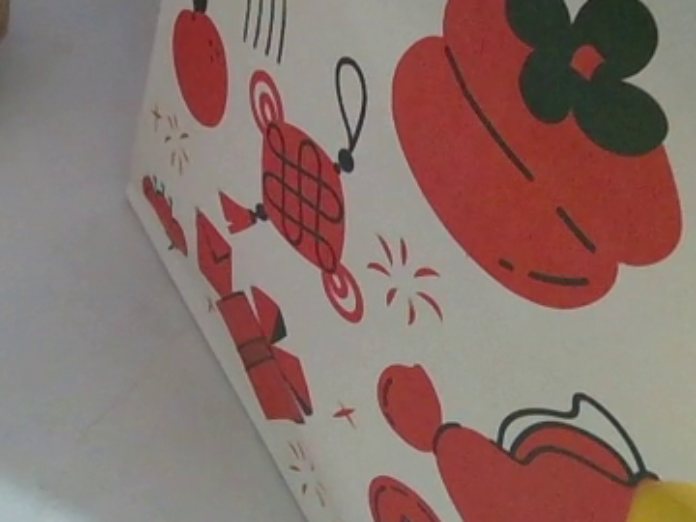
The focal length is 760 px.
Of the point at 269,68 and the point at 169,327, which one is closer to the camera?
the point at 269,68

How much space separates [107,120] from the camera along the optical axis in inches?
12.96

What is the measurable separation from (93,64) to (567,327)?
0.276 metres

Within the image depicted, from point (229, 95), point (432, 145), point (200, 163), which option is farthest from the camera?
point (200, 163)

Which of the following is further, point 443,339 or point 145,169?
point 145,169

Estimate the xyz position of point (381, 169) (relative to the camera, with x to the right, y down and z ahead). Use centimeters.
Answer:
(0.7, -2.0, 16.5)

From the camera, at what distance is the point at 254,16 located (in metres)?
0.183

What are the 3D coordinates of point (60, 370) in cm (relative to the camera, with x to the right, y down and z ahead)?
(-10.4, 4.0, 26.8)

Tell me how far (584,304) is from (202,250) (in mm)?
155

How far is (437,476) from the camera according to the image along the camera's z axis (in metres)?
0.190

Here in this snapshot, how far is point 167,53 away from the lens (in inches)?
9.10

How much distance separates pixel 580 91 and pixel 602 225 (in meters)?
0.022

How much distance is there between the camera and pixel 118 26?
1.177ft

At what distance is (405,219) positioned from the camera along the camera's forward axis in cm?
16.5

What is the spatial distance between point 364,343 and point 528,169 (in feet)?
0.247

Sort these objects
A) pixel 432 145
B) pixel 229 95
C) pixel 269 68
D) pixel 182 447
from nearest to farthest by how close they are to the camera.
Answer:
1. pixel 432 145
2. pixel 269 68
3. pixel 229 95
4. pixel 182 447

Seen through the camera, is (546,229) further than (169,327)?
No

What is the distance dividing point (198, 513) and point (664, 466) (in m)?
0.172

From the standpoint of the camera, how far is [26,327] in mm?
271

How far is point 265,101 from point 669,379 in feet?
0.373

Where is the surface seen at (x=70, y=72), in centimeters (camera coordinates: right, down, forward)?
(-12.7, -8.7, 33.6)

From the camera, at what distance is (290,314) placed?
22.1 centimetres

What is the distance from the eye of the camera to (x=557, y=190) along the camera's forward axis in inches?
5.19
